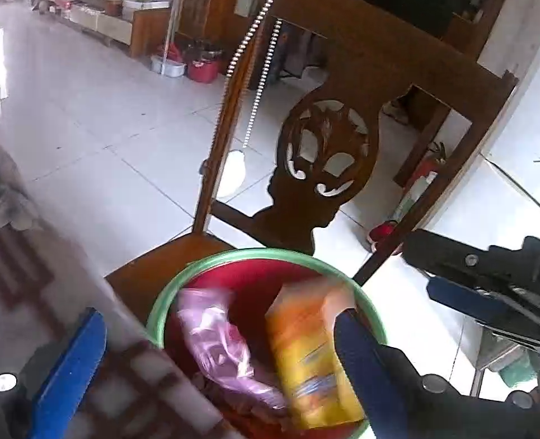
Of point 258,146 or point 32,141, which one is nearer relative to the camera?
point 32,141

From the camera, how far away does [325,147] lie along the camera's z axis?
54.2 cm

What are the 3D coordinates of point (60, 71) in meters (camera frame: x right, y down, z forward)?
(-1.336, -0.990, 1.803)

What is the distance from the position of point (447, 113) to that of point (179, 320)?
1788 millimetres

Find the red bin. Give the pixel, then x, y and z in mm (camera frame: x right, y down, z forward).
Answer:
(180, 278), at (-86, 58, 324)

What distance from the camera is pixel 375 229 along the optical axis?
1.50 meters

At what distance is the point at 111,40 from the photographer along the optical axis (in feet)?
7.47

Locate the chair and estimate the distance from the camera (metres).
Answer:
(338, 139), 0.529 metres

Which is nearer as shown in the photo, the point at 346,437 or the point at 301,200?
the point at 346,437

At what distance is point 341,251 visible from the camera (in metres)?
1.42

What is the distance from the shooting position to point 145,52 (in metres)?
2.22

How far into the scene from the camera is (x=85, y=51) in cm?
210.4

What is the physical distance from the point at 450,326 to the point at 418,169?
81.5 centimetres

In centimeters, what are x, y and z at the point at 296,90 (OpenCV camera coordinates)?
(22.1, -96.4, 246.4)

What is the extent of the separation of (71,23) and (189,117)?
1901mm

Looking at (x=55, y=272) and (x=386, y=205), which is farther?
(x=386, y=205)

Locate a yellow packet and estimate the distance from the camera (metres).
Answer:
[304, 351], 0.299 metres

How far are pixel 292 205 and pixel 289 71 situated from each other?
2166 millimetres

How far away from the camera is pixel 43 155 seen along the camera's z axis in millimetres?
1266

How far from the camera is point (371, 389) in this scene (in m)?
0.08
